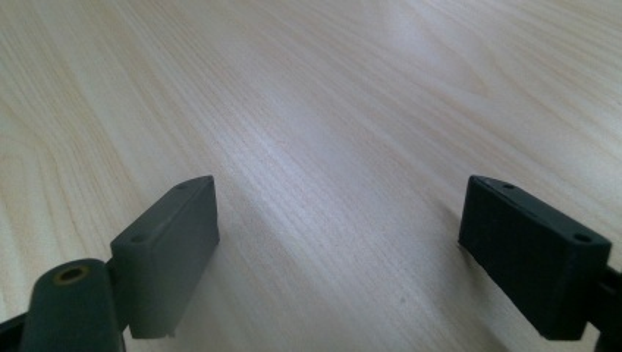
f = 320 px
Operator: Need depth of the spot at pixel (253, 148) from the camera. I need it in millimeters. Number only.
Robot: 121
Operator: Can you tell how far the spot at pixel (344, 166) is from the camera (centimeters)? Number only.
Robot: 11.7
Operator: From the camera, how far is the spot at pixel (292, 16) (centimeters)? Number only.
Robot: 15.8
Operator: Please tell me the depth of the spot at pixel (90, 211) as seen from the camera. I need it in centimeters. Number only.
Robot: 10.9
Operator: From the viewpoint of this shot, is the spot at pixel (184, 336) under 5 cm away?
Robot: no
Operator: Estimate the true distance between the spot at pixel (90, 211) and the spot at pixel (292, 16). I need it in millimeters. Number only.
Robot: 124
